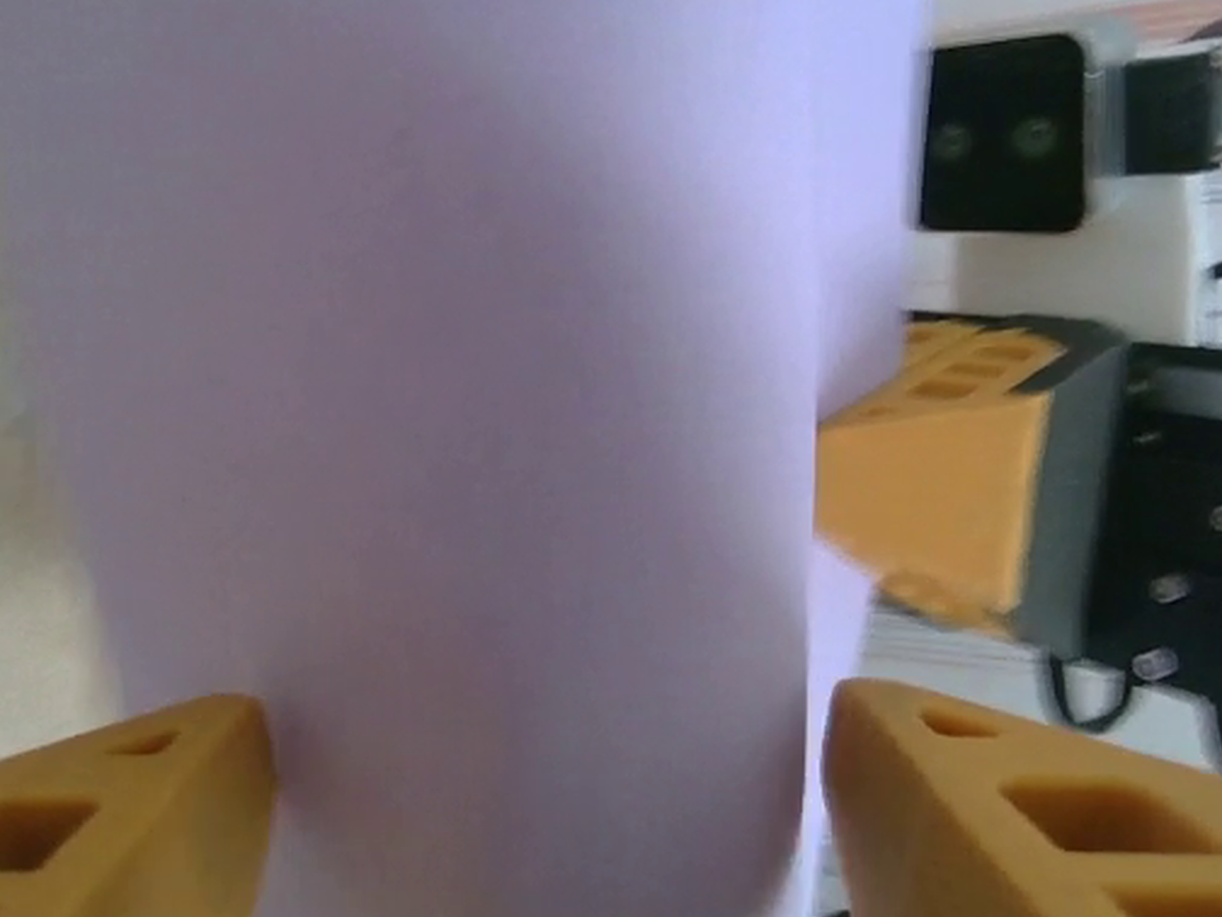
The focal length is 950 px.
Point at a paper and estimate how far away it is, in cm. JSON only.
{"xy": [403, 120], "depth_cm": 8.0}
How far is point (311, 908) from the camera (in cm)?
9.5
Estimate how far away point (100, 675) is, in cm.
20.3
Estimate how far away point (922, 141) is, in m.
0.215
